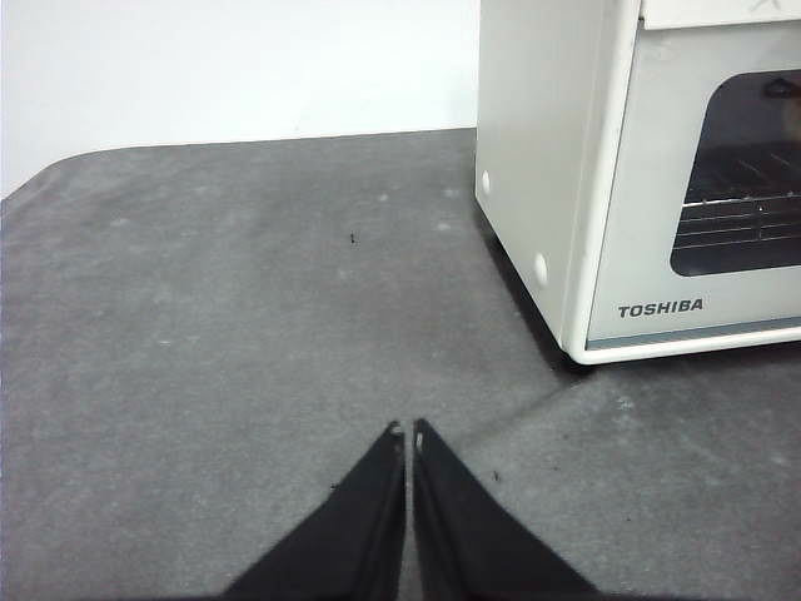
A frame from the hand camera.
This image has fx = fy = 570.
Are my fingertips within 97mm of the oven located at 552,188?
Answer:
No.
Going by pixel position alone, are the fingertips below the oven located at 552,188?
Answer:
Yes.
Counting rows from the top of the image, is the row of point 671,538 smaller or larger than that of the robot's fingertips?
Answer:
Larger.
